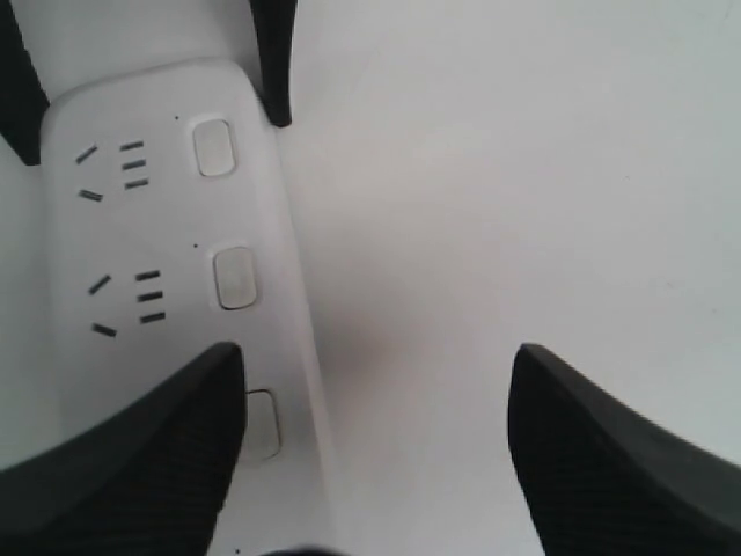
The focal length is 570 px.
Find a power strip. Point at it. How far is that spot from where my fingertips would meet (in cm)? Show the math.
Where the fingertips would meet: at (376, 416), depth ≈ 12.0 cm
Power strip: at (174, 255), depth ≈ 16.9 cm
Ahead = object depth - fingertip depth = 16.9 - 12.0 = 4.9 cm
Right of the fingertips ≈ -5.9 cm
Down from the fingertips ≈ -3.4 cm
Straight-line distance = √(ahead² + right² + down²) = √(4.9² + (-5.9)² + (-3.4)²) = 8.4 cm
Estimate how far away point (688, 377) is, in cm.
17.8
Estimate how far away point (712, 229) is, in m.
0.187
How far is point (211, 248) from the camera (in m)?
0.170
